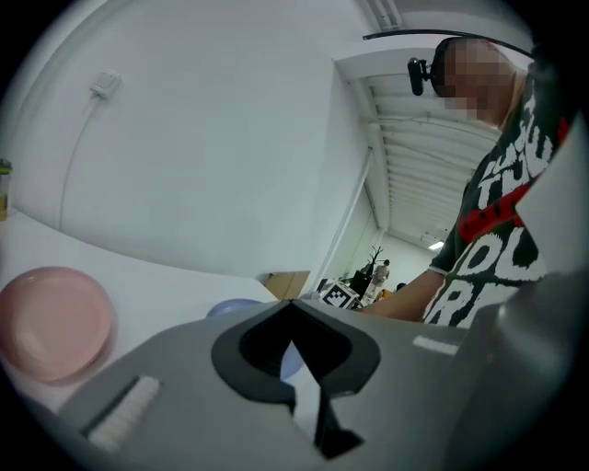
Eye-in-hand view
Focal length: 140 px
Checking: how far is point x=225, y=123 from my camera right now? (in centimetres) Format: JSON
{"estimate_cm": 44.2}

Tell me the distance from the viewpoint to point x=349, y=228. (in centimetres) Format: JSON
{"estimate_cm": 222.9}

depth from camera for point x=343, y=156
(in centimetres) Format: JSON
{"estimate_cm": 114.1}

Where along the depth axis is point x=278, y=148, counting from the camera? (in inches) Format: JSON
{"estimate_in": 26.1}

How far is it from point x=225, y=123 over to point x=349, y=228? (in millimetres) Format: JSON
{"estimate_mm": 2195}

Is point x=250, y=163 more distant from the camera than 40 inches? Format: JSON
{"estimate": false}

